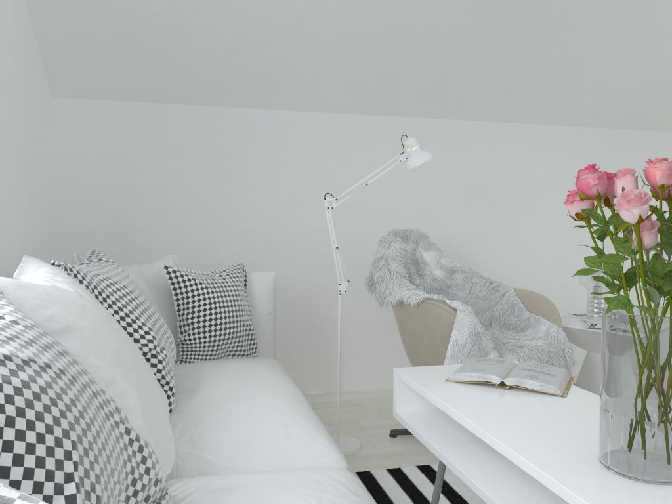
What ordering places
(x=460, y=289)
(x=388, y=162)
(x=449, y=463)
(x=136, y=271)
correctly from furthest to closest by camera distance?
1. (x=460, y=289)
2. (x=388, y=162)
3. (x=136, y=271)
4. (x=449, y=463)

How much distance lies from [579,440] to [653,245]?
0.50m

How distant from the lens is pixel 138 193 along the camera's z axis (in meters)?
3.10

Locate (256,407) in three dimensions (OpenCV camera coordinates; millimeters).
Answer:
(-226, 446, 1666)

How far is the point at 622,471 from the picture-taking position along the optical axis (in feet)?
3.56

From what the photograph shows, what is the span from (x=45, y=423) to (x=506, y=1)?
2.77m

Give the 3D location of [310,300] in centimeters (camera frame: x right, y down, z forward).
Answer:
(-15, 28, 336)

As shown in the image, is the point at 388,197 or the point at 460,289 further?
the point at 388,197

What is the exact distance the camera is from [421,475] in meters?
2.28

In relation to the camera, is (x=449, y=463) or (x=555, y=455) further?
(x=449, y=463)

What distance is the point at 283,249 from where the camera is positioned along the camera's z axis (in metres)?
3.31

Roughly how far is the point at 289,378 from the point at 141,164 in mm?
1569

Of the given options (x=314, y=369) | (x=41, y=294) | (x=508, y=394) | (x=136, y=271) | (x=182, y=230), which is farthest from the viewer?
(x=314, y=369)

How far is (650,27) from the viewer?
3.07 m

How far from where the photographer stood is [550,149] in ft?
12.1

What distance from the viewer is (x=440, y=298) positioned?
7.80 ft

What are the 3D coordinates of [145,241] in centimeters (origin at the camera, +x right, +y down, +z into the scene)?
(-102, -6, 312)

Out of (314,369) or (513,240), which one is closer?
(314,369)

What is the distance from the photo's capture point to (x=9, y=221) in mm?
2248

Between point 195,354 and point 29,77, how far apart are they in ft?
4.76

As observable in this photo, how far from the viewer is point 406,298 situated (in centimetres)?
244

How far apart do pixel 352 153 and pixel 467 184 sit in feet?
2.47

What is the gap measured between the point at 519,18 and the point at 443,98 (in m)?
0.60
